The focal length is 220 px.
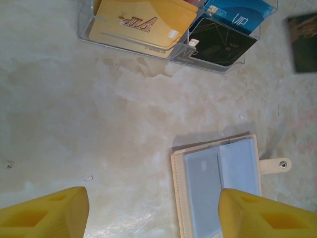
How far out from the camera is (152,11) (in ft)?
0.597

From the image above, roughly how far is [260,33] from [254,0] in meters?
0.169

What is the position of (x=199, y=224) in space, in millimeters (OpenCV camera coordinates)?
(44, 113, 233)

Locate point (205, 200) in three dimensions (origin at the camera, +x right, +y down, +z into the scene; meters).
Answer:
(0.053, 0.091, 0.242)

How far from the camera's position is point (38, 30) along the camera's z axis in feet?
0.531

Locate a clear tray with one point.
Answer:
(135, 46)

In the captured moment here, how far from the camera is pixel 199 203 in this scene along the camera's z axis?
0.236 m

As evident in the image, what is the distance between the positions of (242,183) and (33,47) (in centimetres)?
27.7

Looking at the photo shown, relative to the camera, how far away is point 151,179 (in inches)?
8.31

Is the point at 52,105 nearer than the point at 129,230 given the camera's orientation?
Yes

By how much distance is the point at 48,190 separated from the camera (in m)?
0.156

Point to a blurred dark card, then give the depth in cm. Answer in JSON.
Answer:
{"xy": [310, 43], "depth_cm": 16.7}

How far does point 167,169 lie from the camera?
22.4cm

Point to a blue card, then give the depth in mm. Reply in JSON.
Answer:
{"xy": [238, 12], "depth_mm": 227}

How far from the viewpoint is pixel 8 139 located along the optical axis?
144 mm

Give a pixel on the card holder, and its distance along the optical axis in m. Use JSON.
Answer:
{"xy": [213, 192], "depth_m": 0.252}

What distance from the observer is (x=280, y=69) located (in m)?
0.405

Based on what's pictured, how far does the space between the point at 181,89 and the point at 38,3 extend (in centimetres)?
15.5

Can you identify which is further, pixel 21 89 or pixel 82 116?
pixel 82 116

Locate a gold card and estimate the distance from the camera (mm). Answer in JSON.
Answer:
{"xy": [144, 18], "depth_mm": 185}

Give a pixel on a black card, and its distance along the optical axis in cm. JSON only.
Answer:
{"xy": [225, 44], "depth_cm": 24.5}

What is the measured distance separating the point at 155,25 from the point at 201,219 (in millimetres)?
203

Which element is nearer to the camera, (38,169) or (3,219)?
(3,219)
